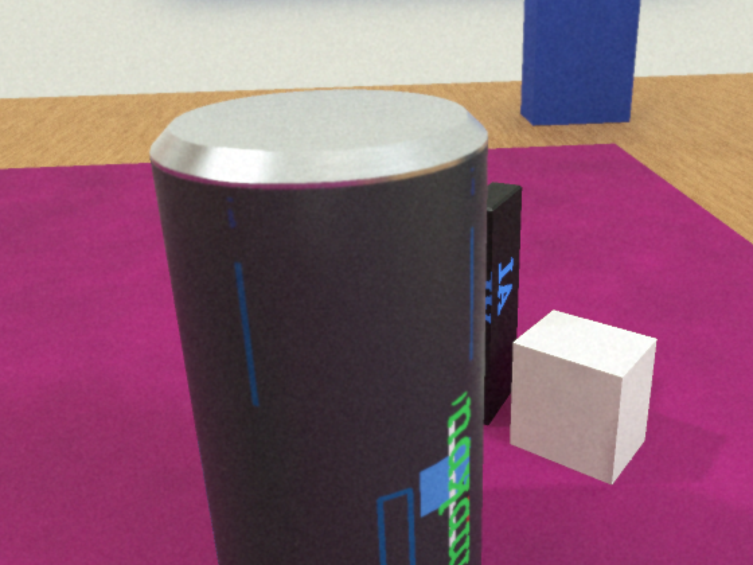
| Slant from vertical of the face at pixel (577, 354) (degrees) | 89 degrees |
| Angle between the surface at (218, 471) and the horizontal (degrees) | 90 degrees |
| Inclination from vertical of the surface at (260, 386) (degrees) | 0 degrees |
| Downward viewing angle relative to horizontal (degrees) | 24 degrees |
